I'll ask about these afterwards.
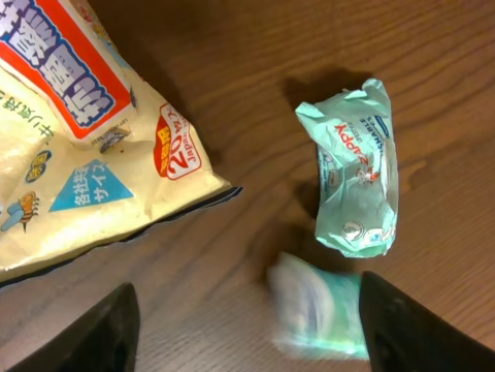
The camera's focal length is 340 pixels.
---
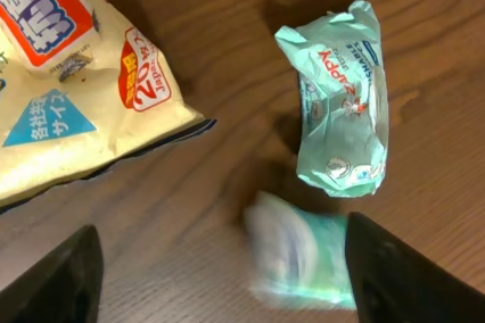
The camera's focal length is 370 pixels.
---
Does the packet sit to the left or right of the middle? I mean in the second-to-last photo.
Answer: right
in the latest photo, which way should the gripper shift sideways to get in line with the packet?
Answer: right
